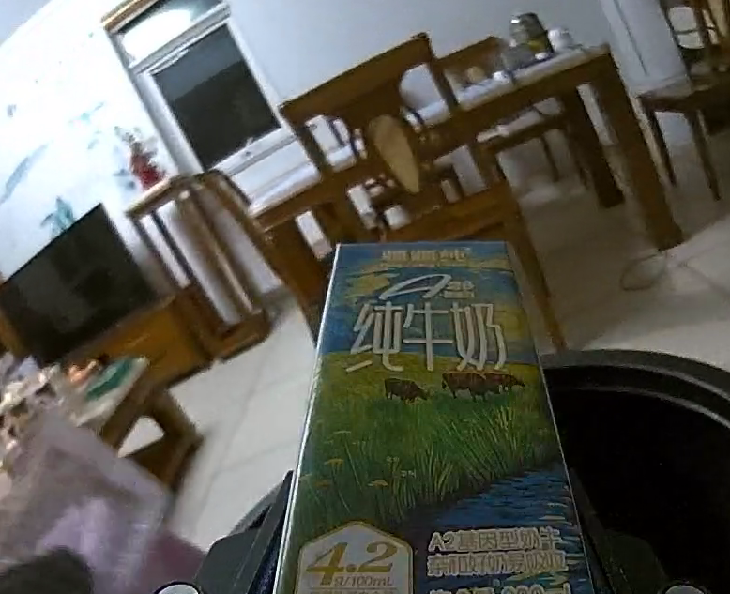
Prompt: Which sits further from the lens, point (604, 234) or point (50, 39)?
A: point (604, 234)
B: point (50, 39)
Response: B

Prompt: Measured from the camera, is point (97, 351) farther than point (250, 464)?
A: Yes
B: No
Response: A

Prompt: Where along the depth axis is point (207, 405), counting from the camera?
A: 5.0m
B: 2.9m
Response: B

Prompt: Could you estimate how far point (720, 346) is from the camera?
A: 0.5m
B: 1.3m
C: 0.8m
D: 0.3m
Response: B

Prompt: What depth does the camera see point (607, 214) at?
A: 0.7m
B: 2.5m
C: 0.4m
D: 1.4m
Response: B

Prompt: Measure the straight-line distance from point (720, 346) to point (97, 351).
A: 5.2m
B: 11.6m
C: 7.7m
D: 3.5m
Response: D

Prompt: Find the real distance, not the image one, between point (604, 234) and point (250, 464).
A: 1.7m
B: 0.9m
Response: A

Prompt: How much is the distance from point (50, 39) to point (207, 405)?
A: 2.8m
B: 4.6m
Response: A

